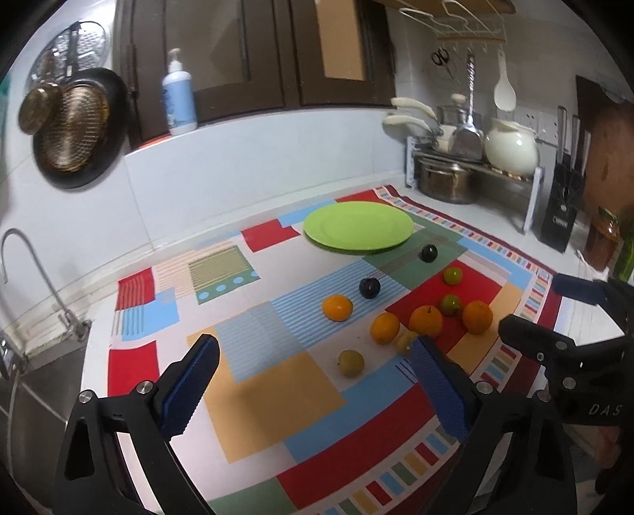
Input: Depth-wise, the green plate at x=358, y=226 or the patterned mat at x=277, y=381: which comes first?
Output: patterned mat
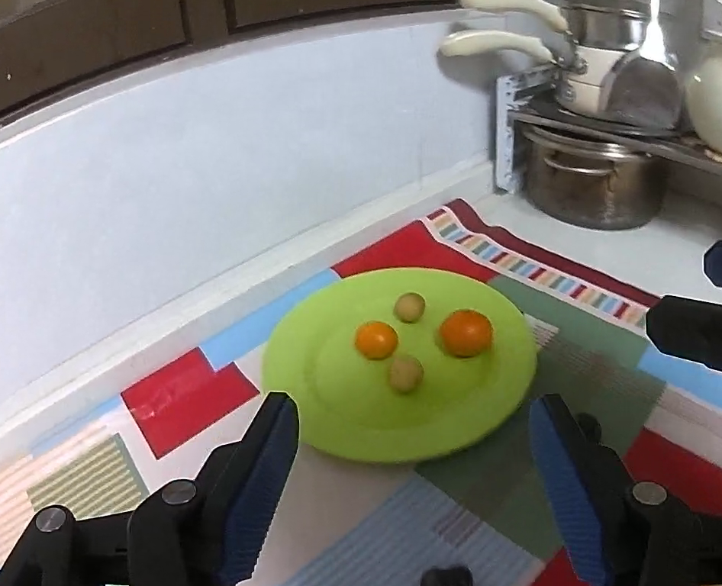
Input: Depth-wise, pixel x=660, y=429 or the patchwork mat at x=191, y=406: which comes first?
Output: pixel x=660, y=429
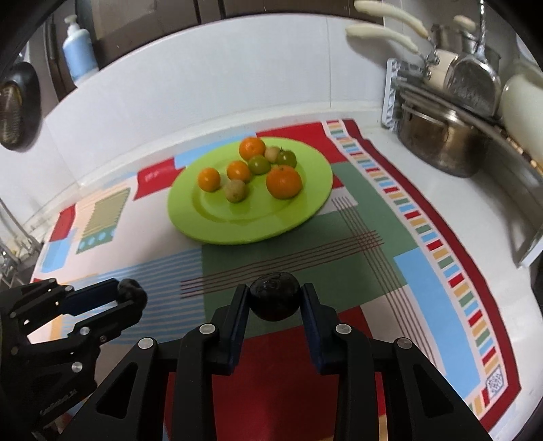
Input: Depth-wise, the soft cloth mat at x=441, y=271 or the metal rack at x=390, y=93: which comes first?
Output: soft cloth mat
